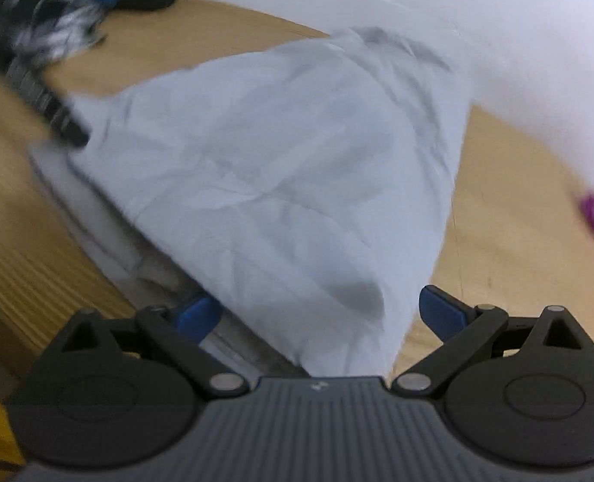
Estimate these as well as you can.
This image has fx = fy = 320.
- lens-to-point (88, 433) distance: 43 mm
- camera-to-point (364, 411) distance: 53 mm
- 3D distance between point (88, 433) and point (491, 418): 77 mm
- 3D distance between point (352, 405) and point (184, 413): 32 mm
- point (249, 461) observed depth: 43 mm
